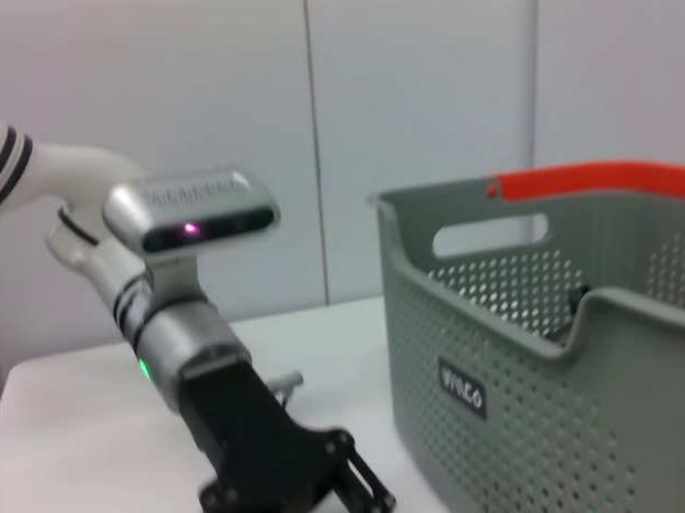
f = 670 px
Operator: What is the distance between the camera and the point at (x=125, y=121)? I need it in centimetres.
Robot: 78.1 centimetres
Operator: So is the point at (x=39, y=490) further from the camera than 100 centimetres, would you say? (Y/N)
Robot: N
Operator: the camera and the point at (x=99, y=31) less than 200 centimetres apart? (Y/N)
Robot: Y
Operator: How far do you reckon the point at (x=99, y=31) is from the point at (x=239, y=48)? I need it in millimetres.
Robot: 155 millimetres
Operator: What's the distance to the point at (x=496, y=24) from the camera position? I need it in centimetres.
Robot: 88.1 centimetres
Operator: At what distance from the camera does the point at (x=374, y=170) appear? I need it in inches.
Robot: 34.8 inches
